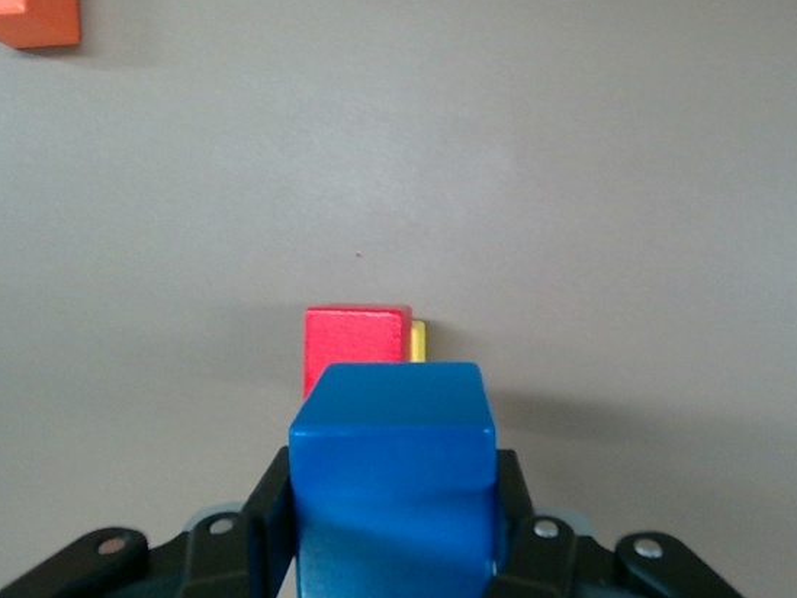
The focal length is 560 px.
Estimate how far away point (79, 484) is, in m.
0.390
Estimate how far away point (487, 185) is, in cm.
37.2
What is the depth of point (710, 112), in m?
0.363
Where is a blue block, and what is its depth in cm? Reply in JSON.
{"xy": [392, 440], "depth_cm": 12.9}
